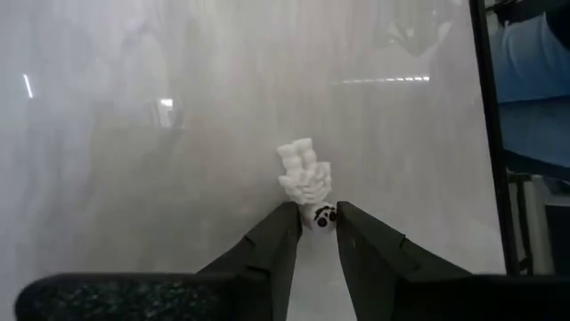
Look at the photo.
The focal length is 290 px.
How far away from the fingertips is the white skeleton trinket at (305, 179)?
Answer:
~0.6 in
